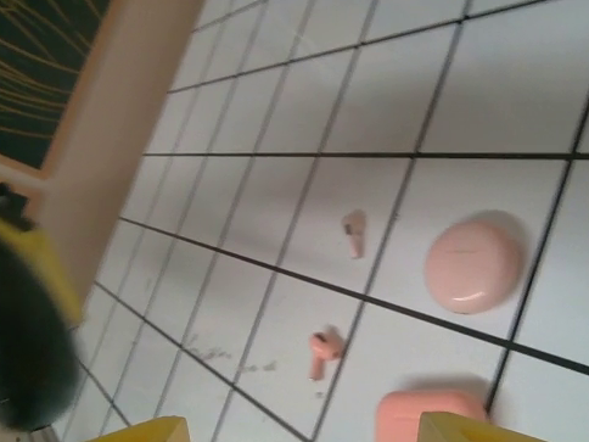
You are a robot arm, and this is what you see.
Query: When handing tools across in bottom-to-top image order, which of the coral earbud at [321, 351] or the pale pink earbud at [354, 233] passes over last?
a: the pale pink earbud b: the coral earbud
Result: a
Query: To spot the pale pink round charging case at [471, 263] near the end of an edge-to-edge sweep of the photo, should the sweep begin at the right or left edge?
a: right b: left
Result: b
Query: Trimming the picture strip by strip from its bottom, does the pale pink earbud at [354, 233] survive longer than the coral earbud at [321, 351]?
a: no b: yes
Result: b
